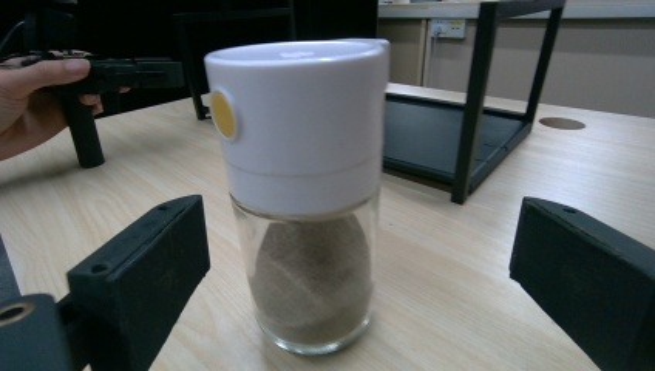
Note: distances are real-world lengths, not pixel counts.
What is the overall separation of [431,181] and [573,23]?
4.331 ft

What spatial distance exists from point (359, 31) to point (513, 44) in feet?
2.32

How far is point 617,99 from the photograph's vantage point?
1156 mm

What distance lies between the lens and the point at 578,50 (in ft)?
3.88

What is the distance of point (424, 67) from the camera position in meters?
1.66

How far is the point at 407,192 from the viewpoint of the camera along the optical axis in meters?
0.25

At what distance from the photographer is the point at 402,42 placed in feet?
5.55

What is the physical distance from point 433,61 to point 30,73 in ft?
5.36

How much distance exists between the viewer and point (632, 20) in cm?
106.1

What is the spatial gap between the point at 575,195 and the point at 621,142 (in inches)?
5.25

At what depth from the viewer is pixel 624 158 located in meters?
0.29

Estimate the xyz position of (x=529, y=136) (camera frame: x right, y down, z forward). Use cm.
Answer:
(20.3, -4.9, 33.6)

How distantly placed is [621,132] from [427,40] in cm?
141.1

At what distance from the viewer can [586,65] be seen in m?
1.18

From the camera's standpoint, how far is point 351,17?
1.61m

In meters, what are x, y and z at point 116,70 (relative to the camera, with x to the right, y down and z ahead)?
(-0.170, -0.093, 0.269)

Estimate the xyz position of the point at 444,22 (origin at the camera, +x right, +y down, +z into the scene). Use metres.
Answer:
(0.522, -0.727, 1.491)
